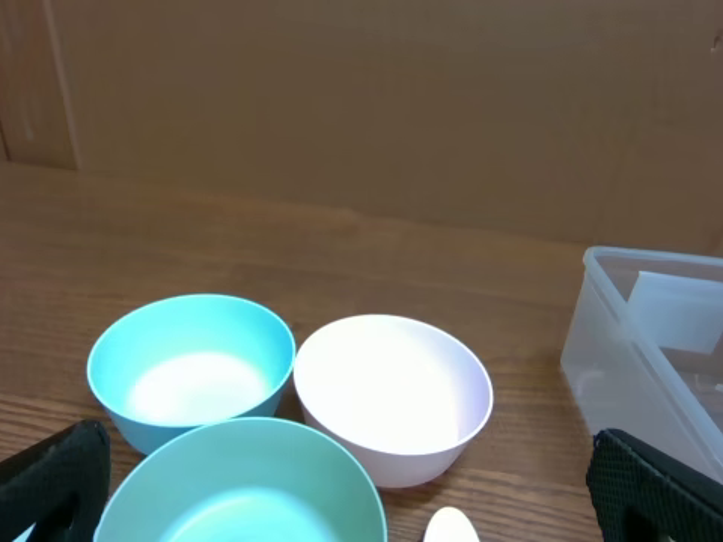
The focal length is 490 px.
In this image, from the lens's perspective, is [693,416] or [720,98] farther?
[720,98]

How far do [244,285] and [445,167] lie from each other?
0.28 metres

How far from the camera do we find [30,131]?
61.6 centimetres

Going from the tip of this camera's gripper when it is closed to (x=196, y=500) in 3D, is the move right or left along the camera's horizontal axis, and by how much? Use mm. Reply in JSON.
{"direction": "left", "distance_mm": 81}

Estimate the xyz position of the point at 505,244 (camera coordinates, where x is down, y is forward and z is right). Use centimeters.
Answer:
(-3.1, 58.1, 17.0)

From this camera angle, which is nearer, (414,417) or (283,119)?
(414,417)

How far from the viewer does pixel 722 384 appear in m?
0.39

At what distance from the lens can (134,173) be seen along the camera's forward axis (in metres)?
0.63

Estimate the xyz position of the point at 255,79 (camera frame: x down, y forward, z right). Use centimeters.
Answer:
(-21.8, 55.4, -12.1)

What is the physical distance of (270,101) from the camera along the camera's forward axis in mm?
565

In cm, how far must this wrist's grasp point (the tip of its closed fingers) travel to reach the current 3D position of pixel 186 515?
19.0

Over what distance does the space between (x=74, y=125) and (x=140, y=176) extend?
9.8cm

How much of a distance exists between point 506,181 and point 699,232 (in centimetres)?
24.1

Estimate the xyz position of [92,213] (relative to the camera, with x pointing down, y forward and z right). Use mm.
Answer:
(-65, 538, -300)

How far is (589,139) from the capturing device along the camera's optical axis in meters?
0.55

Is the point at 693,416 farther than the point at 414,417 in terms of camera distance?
No

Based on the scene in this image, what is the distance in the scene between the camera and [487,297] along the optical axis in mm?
474

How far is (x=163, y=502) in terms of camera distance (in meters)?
0.23

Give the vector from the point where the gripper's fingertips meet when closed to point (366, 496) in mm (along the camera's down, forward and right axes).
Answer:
(69, 127, 5)

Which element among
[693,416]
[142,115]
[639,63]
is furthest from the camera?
[142,115]

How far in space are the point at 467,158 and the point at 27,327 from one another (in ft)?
1.52

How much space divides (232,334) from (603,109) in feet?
1.50

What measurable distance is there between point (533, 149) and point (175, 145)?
0.43 m

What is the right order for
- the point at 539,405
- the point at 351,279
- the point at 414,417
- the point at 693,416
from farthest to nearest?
1. the point at 351,279
2. the point at 539,405
3. the point at 414,417
4. the point at 693,416

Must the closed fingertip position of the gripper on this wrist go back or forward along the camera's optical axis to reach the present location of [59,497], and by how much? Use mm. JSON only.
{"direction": "back", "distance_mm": 17}

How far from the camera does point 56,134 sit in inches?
24.20

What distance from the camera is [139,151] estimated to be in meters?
0.61
